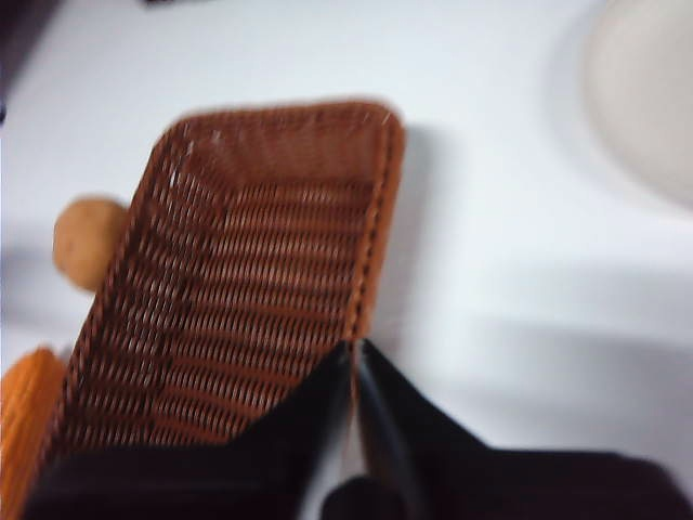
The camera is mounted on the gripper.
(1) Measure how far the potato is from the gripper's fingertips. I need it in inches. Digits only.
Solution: 11.3
